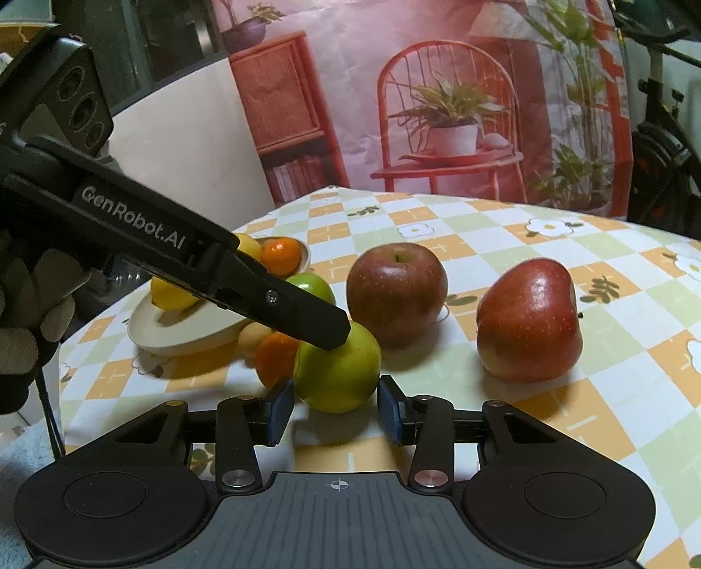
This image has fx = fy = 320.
Give me the range from the camera to the spot at pixel (589, 343).
(A) 9 cm (B) 27 cm (C) 16 cm
-> (C) 16 cm
Find the depth of the spot at pixel (506, 303).
(A) 14 cm (B) 27 cm (C) 19 cm (D) 10 cm
-> (A) 14 cm
What's the z-distance of the spot at pixel (120, 342) from the camera?
(A) 31 cm (B) 102 cm (C) 17 cm (D) 56 cm
-> (A) 31 cm
What distance separates the spot at pixel (362, 458) from the camera?
(A) 15 cm (B) 25 cm
-> (A) 15 cm
